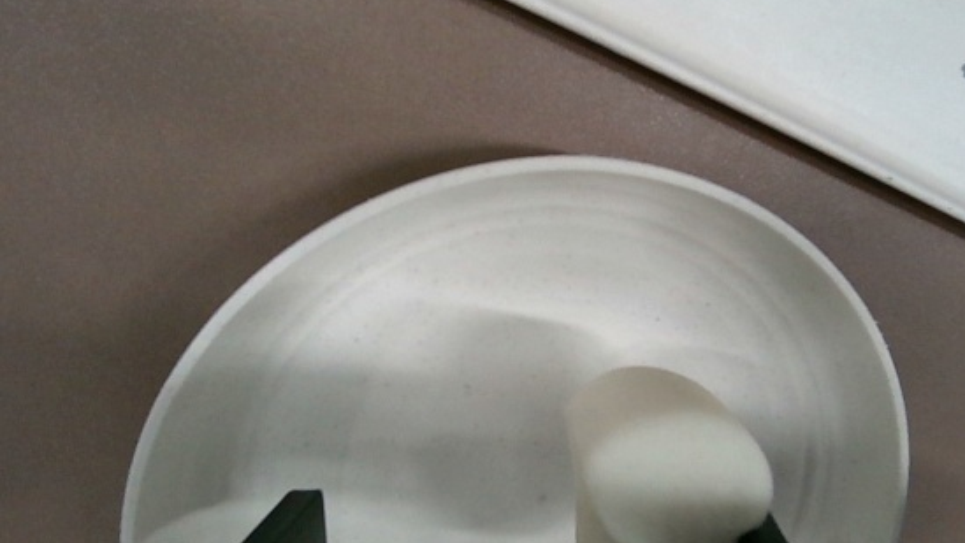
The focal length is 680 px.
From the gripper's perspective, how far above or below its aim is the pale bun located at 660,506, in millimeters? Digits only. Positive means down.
-20
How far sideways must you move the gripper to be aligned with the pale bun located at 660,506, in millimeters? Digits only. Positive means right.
28
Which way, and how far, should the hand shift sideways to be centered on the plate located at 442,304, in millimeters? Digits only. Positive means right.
-21
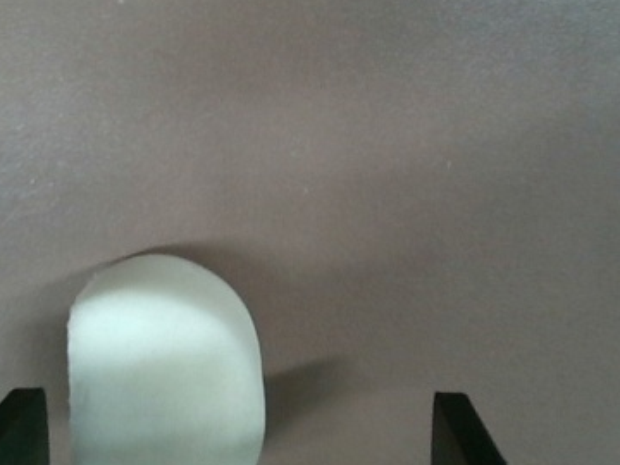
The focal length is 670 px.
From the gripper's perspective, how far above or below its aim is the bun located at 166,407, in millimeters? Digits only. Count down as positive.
-14
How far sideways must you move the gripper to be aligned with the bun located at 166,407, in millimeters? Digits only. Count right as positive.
-15
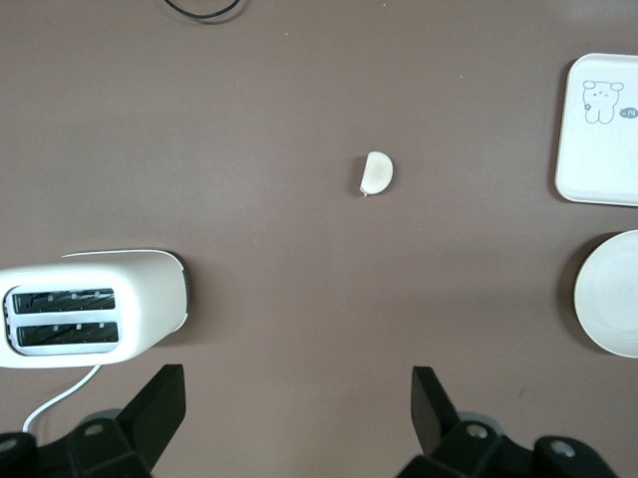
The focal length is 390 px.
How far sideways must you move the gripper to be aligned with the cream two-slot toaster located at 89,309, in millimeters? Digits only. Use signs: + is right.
-289
